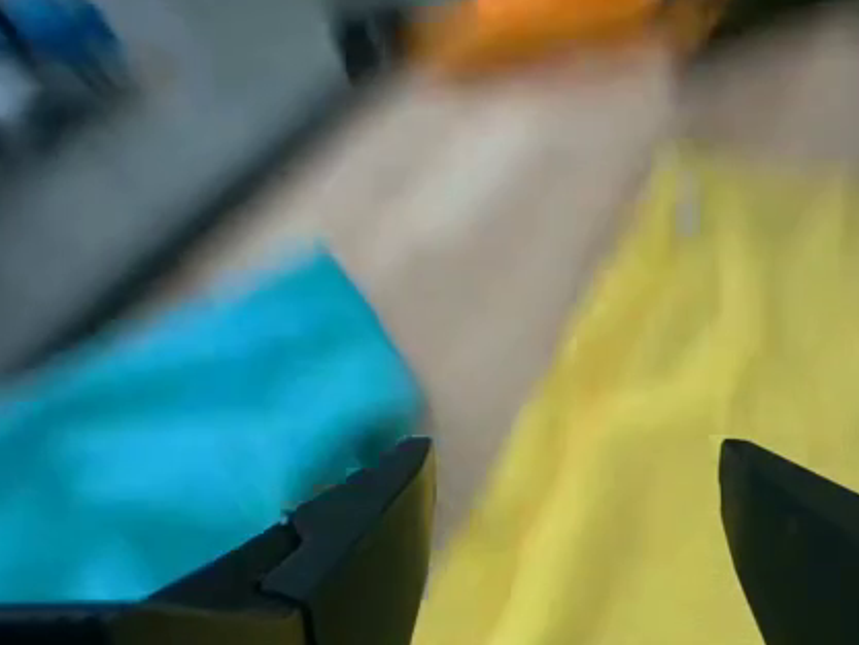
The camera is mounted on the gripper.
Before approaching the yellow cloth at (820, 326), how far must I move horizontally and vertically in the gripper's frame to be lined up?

It's 4.4 in to the right and 1.1 in down in the gripper's frame.

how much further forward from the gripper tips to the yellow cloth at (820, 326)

6.2 in or so.

